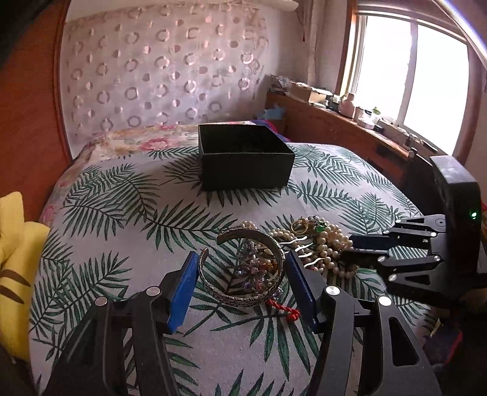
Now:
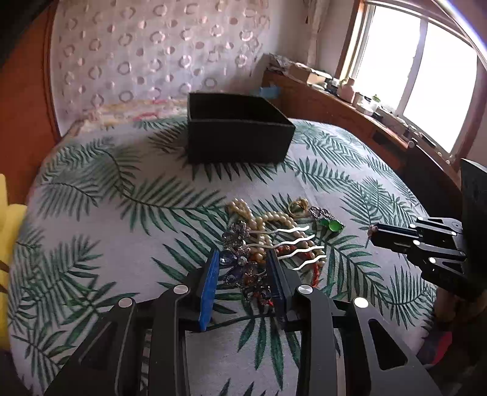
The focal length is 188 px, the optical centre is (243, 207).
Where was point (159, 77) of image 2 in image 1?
[165, 102]
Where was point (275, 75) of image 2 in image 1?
[278, 96]
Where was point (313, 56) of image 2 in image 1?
[313, 73]
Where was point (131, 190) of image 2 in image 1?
[154, 215]
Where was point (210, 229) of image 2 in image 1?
[224, 247]
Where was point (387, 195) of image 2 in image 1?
[385, 208]
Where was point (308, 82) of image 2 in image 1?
[310, 101]
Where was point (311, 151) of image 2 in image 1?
[312, 174]
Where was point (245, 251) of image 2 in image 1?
[255, 263]
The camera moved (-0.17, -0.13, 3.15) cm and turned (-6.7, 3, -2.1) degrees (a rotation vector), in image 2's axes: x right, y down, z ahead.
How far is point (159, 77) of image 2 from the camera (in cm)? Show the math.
In image 1: (165, 102)
Lens distortion: too large to triangulate
Depth by eye ~ 144.0 cm
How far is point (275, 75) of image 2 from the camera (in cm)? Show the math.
In image 1: (278, 96)
Lens distortion: too large to triangulate
Depth by eye ~ 170.4 cm
